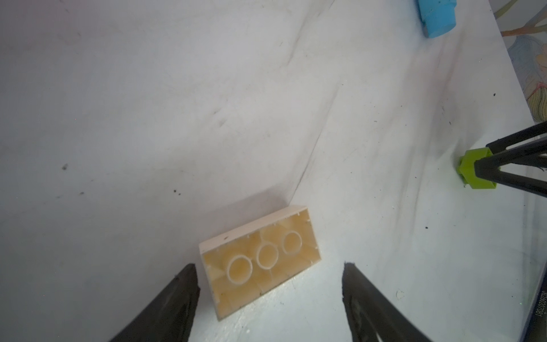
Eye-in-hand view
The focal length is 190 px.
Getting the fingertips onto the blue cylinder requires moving 19.0 cm to the right, 13.6 cm up and 20.5 cm forward.
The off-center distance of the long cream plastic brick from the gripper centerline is 0.7 cm to the left.
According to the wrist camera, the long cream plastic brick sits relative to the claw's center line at 0.4 cm up.
